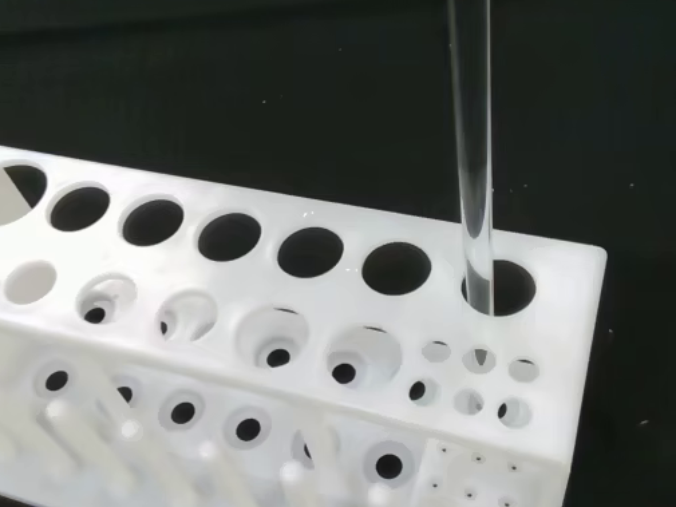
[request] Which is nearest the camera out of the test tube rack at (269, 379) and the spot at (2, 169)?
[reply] The test tube rack at (269, 379)
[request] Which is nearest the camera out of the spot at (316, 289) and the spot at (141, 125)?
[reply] The spot at (316, 289)
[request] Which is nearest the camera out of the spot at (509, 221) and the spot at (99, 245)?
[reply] The spot at (99, 245)
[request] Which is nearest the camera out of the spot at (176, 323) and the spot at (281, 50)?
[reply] The spot at (176, 323)
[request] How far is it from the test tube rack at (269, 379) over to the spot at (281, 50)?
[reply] Roughly 0.268 meters
